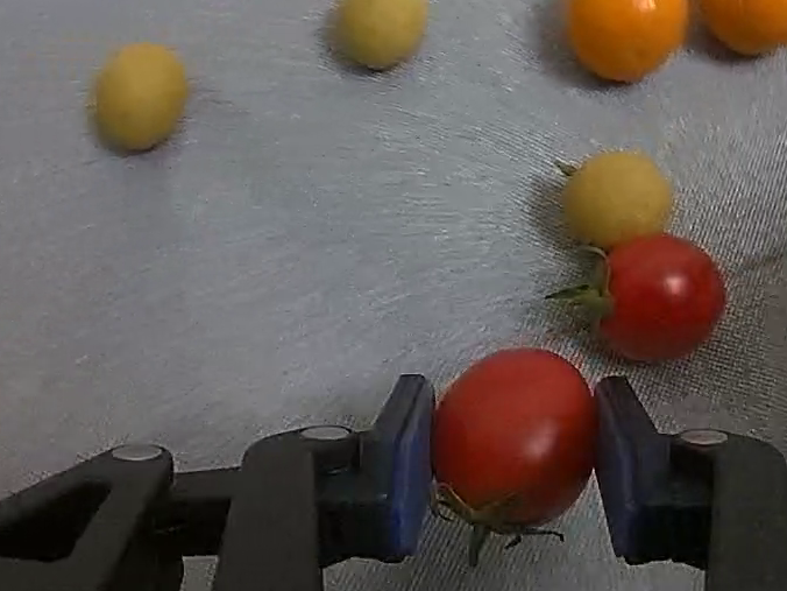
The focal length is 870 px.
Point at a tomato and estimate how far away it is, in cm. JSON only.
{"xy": [516, 435], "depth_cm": 12.9}
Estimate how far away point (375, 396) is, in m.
0.194
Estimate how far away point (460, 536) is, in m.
0.177
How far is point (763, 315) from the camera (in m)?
0.214
